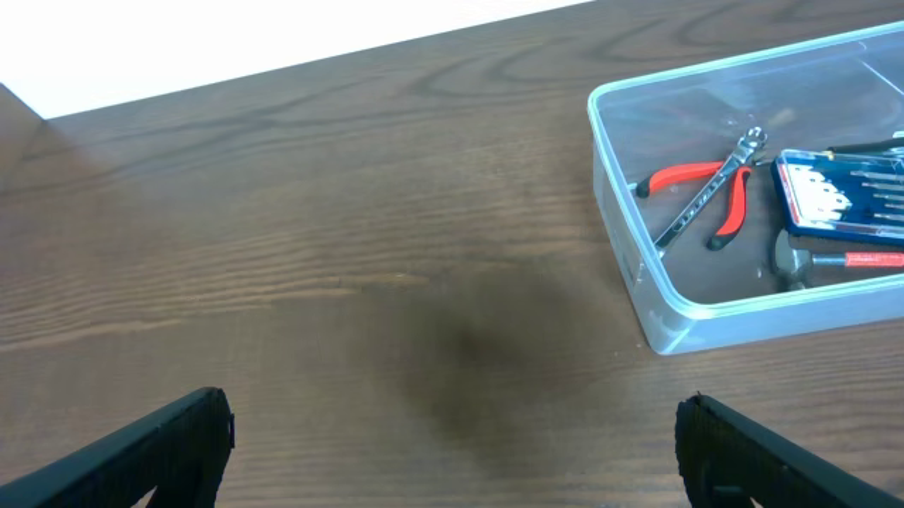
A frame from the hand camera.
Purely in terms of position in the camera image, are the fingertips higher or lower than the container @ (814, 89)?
Lower

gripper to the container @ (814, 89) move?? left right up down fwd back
28.0 centimetres to the right / 3.2 centimetres up / 30.6 centimetres forward

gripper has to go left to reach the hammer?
No

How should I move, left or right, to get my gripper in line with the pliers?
Right

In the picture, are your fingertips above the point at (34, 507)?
Yes

